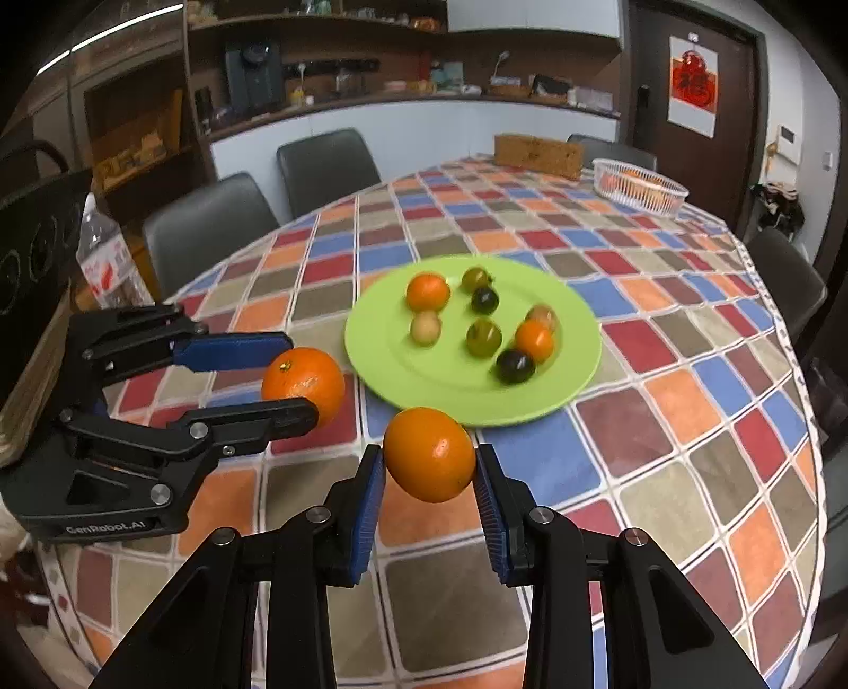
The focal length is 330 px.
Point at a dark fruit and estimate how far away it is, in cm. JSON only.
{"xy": [517, 367], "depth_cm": 22.7}
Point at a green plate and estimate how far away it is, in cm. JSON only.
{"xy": [440, 376], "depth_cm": 25.1}
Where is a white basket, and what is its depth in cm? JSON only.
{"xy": [637, 187], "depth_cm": 55.8}
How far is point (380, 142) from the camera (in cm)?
118.3
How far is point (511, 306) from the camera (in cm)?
30.8
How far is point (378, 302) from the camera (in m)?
0.305
